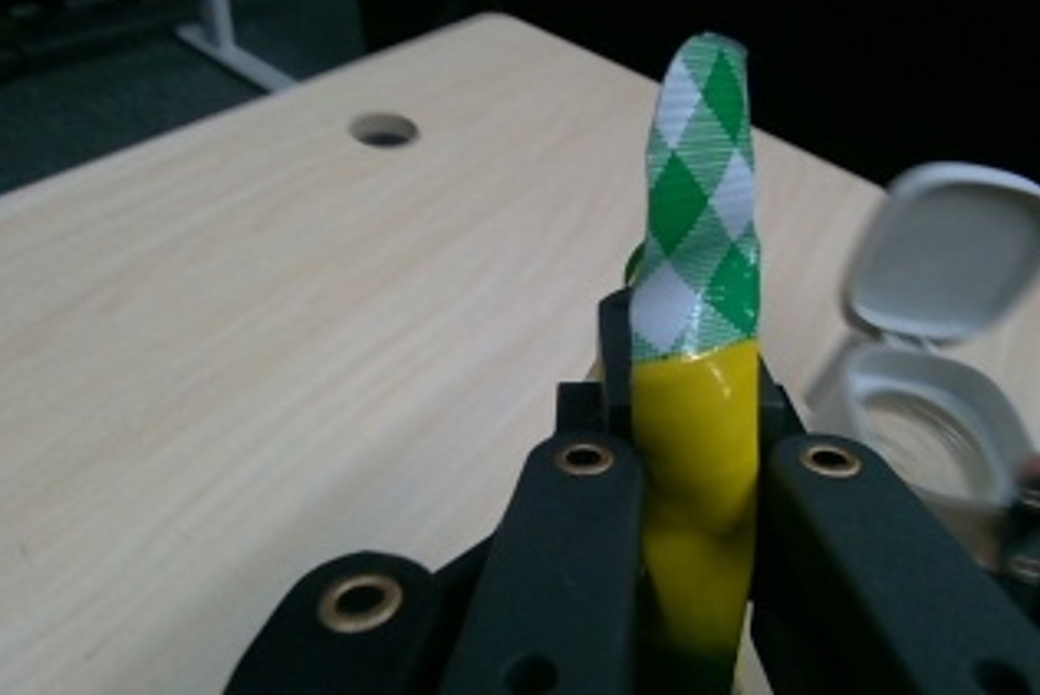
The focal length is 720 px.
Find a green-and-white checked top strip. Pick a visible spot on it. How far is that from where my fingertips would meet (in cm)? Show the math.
Where the fingertips would meet: pixel (660, 347), depth ≈ 11.4 cm
Green-and-white checked top strip: pixel (692, 307), depth ≈ 8.0 cm
Ahead = object depth - fingertip depth = 8.0 - 11.4 = -3.4 cm
Right of the fingertips ≈ 0.1 cm
Down from the fingertips ≈ -0.7 cm
Distance = sqrt(ahead^2 + right^2 + down^2) = sqrt((-3.4)^2 + 0.1^2 + (-0.7)^2) = 3.5 cm
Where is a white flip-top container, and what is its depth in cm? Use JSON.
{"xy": [969, 232], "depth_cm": 28.3}
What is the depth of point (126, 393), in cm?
32.8
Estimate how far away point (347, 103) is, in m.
0.540
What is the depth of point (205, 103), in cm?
169.3
